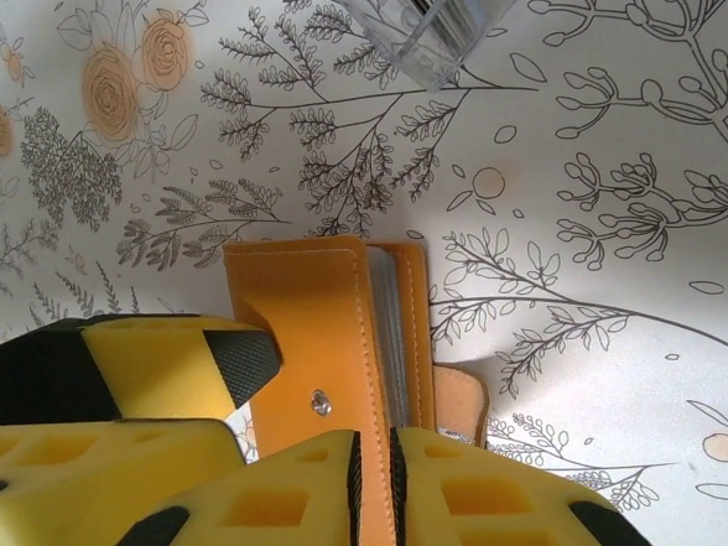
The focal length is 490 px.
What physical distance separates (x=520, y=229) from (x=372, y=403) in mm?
64

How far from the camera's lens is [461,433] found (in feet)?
0.52

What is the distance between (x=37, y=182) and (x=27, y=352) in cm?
14.3

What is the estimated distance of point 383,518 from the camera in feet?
0.47

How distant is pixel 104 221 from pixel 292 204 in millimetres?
118

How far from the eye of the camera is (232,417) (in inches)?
8.59

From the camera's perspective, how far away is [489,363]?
0.15 metres

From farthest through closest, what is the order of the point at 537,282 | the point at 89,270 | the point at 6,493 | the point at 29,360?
the point at 89,270, the point at 29,360, the point at 537,282, the point at 6,493

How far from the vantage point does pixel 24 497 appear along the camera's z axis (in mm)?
70

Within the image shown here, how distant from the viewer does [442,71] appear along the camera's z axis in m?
0.13

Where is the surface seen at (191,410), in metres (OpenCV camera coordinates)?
(-0.057, 0.045, 0.161)

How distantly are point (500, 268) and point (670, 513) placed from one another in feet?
0.27

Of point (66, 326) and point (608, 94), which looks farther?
point (66, 326)

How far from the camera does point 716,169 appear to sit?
10.7 cm

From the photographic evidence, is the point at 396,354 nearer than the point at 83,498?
No

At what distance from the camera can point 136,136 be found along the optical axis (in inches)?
8.17

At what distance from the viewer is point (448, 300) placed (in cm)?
15.0

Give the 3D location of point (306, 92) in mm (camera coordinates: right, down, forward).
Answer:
(-19, -60, 159)

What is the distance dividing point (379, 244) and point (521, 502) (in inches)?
3.90

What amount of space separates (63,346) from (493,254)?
0.14 m

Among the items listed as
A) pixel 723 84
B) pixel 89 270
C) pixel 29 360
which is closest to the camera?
pixel 723 84

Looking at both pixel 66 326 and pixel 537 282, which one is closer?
pixel 537 282

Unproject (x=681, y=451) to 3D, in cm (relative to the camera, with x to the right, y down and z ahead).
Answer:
(8.3, 4.7, 12.5)
